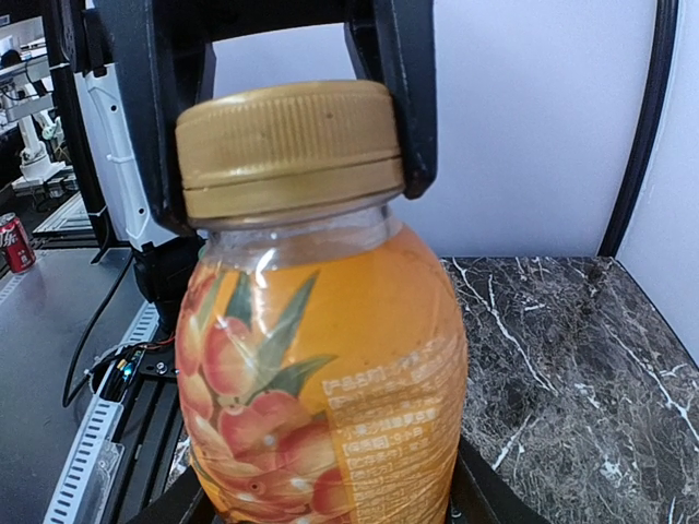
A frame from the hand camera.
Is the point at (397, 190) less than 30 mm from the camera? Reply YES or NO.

NO

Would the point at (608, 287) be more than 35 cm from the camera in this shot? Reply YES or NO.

YES

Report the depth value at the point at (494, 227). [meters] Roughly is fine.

Around 0.63 m.

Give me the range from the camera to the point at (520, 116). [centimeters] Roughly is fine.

The camera is 51 cm from the point at (520, 116).

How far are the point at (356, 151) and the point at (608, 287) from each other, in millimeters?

It comes to 664 mm.

